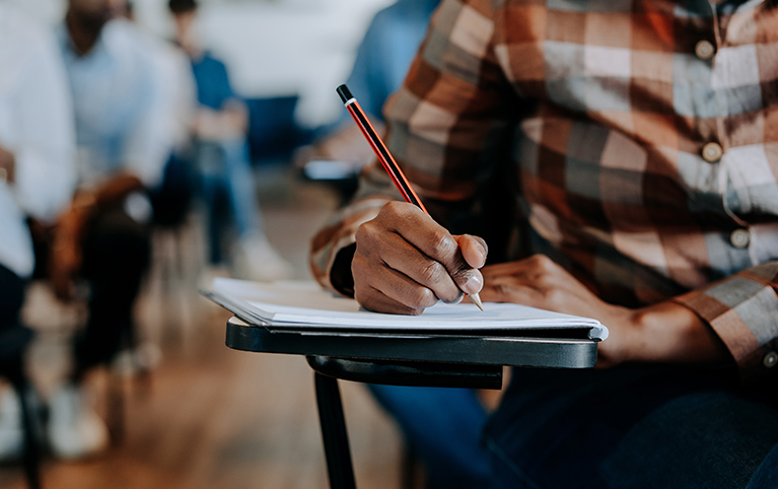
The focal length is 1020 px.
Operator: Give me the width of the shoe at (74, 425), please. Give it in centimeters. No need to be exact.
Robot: It measures about 10 centimeters.
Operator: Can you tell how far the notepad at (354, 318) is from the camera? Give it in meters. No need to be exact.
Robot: 0.66 meters or so.
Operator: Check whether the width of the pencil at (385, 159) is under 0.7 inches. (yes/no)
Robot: yes
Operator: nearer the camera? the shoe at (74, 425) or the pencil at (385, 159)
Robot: The nearer one is the pencil.
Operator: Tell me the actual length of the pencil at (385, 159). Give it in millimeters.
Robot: I'd put the pencil at (385, 159) at 191 millimeters.
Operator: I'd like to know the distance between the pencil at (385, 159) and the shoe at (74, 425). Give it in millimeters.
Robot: About 1274 millimeters, straight-line.
